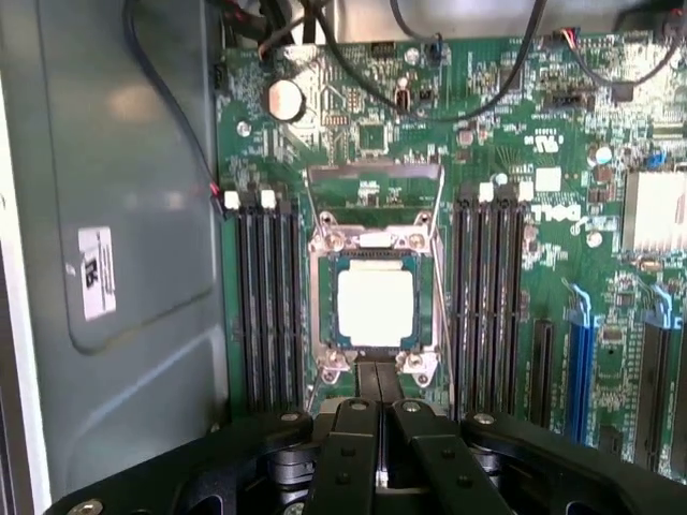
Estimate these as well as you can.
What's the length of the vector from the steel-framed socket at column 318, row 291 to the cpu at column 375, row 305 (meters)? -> It comes to 0.035 meters.
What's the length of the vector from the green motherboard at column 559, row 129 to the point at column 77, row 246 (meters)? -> It comes to 0.232 meters.
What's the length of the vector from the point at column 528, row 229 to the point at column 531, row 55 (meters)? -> It comes to 0.092 meters.
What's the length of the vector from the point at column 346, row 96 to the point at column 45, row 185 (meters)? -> It comes to 0.159 meters.
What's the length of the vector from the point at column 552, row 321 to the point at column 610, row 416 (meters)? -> It comes to 0.068 meters.
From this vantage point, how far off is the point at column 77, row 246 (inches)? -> 5.3 inches from the camera.
